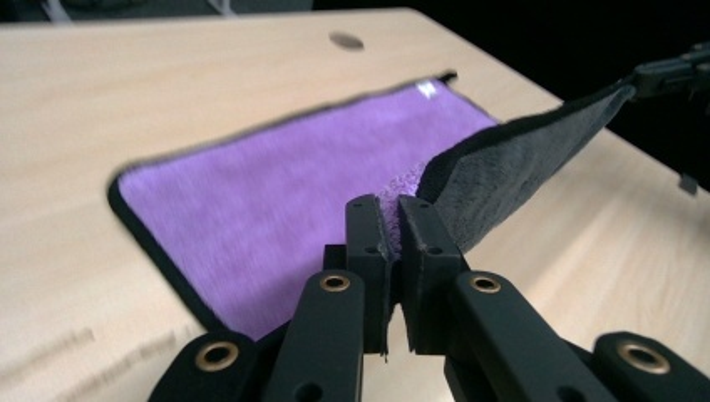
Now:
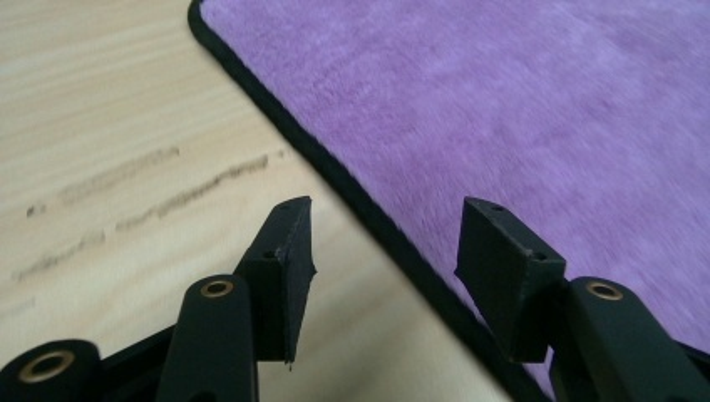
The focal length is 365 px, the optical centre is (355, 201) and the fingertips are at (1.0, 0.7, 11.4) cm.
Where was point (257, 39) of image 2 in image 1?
[168, 215]
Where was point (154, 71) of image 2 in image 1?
[73, 248]
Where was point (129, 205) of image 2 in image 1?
[37, 394]
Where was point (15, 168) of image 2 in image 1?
out of view
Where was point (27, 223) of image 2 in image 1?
out of view
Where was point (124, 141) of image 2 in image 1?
[37, 324]
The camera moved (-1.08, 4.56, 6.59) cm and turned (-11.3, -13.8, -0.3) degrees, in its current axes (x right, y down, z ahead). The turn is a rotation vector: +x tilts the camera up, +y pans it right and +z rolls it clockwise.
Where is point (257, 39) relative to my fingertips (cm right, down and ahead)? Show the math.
In image 1: (168, 215)
Lens distortion: small
With the camera's turn undone = (168, 215) rotated by (11.3, 13.8, 0.3) degrees = (267, 143)
Disparity in y = 143 - 39 = 104 px
Pixels from centre = 143 - 201 = -58 px
Depth = (focal length * move down - pixels from centre * move ahead) / disparity = (365 * 4.56 - (-58) * 6.59) / 104 = (1664.4 - (-382.22)) / 104 = 2046.62 / 104 = 19.7 cm
Right of the camera = (x - centre x) * depth / focal length = (257 - 355) * 19.7 / 365 = -5.3 cm
Down from the camera = (y - centre y) * depth / focal length = (39 - 201) * 19.7 / 365 = -8.7 cm
Offset = (right, down, depth) - fingertips = (-5.3, -8.7, 19.7) - (1.0, 0.7, 11.4) = (-6.3, -9.4, 8.3) cm
Is that point where the fingertips would close? no
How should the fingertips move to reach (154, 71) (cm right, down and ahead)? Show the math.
In image 1: (73, 248)
Lens distortion: small
With the camera's turn undone = (73, 248) rotated by (11.3, 13.8, 0.3) degrees = (194, 173)
Disparity in y = 173 - 71 = 102 px
Pixels from centre = 173 - 201 = -28 px
Depth = (focal length * move down - pixels from centre * move ahead) / disparity = (365 * 4.56 - (-28) * 6.59) / 102 = (1664.4 - (-184.52)) / 102 = 1848.92 / 102 = 18.1 cm
Right of the camera = (x - centre x) * depth / focal length = (154 - 355) * 18.1 / 365 = -10.0 cm
Down from the camera = (y - centre y) * depth / focal length = (71 - 201) * 18.1 / 365 = -6.4 cm
Offset = (right, down, depth) - fingertips = (-10.0, -6.4, 18.1) - (1.0, 0.7, 11.4) = (-11.0, -7.1, 6.7) cm
Is that point where the fingertips would close? no
